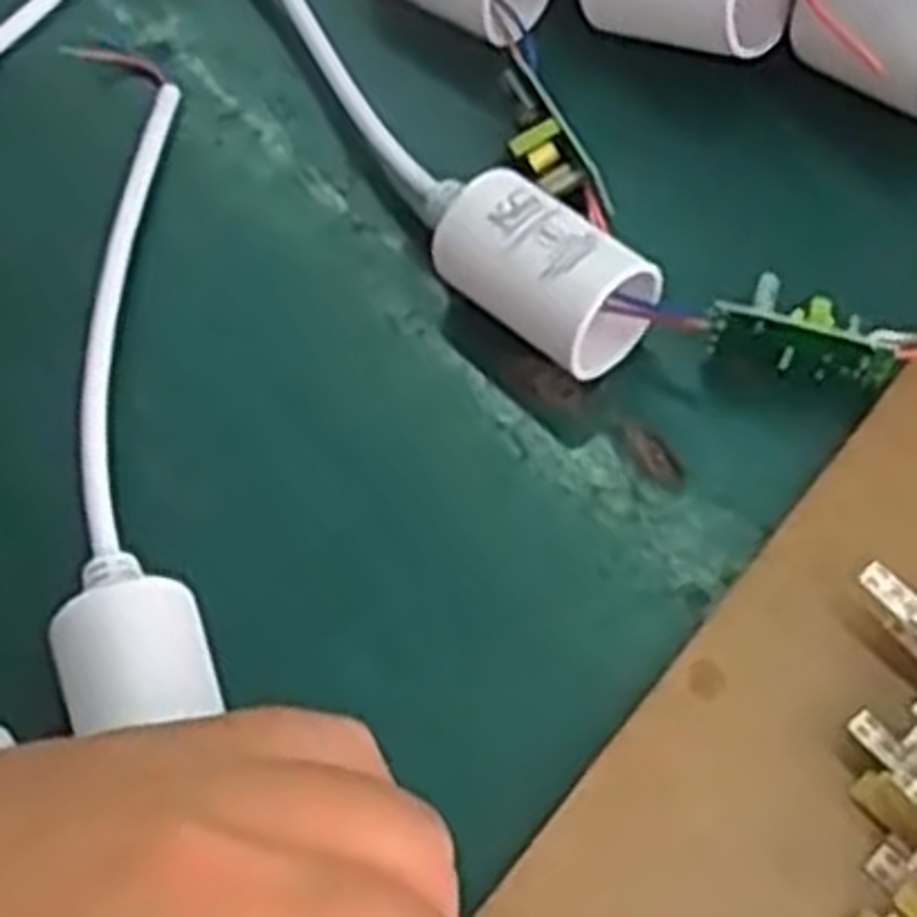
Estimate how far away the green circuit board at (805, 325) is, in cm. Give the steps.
Edges: (715, 304), (900, 370)
Real span ~ 4.1 cm
Apparent span = sqrt((900 - 715)**2 + (370 - 304)**2) = 196 px
Focal length ~ 1510 px
Distance = focal length * real span / apparent span = 1510 * 4.1 / 196 = 31.6 cm
